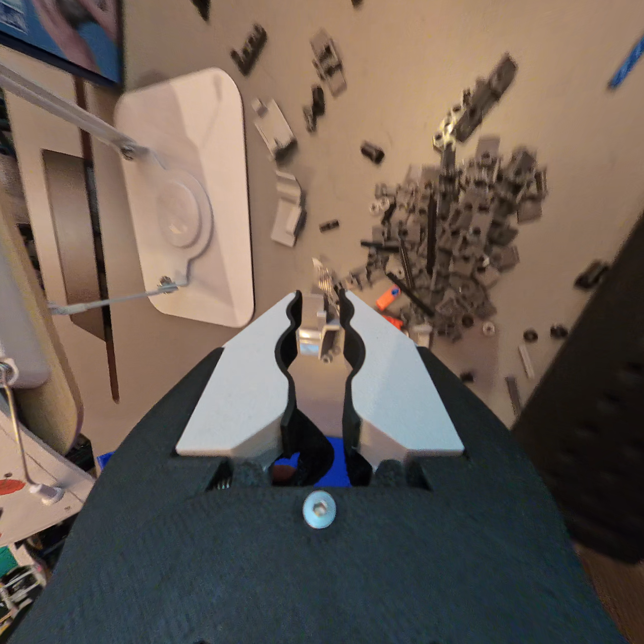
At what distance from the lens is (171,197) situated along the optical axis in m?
0.272

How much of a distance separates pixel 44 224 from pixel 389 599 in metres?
0.593

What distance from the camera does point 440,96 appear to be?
0.561ft

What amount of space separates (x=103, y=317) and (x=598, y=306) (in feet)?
1.815

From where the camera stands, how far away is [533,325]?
184 millimetres

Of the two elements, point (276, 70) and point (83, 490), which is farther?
point (276, 70)

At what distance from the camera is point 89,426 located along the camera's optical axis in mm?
543

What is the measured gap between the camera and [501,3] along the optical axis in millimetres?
149

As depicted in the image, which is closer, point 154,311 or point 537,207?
point 537,207

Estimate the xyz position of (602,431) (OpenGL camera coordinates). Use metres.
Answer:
(0.172, -0.067, -0.166)

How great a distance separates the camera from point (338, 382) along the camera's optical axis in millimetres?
263

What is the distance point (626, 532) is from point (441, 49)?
0.328 m

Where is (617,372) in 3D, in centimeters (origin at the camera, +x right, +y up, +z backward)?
(17.0, -2.9, -15.5)

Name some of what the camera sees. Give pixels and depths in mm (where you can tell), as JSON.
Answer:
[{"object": "white tray", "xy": [188, 195], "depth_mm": 262}, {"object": "blue bin", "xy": [340, 466]}]

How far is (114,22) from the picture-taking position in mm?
247

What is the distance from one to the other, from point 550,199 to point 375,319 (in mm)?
147

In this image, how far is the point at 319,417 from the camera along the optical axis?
28.4 centimetres
